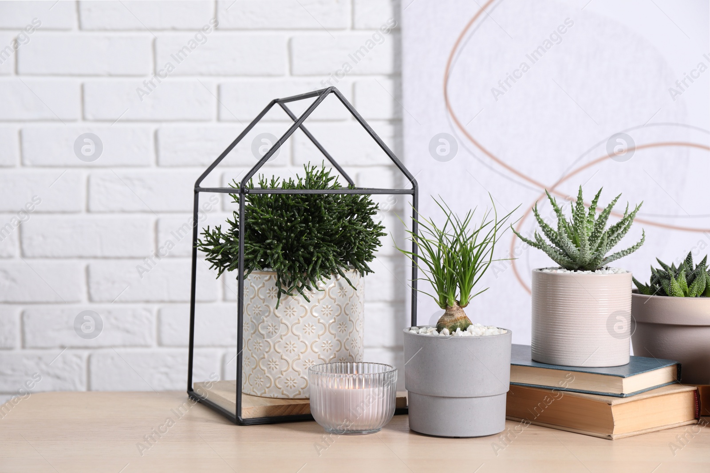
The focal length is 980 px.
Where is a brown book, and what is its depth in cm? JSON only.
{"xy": [605, 410], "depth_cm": 96.9}
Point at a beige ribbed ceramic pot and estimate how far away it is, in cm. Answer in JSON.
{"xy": [581, 318], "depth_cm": 100.8}
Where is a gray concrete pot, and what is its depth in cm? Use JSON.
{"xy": [456, 383], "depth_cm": 95.3}
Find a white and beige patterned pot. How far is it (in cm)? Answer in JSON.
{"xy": [298, 332], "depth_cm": 104.1}
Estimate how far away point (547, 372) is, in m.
1.010
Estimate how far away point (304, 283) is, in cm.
102.8
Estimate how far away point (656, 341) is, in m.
1.073
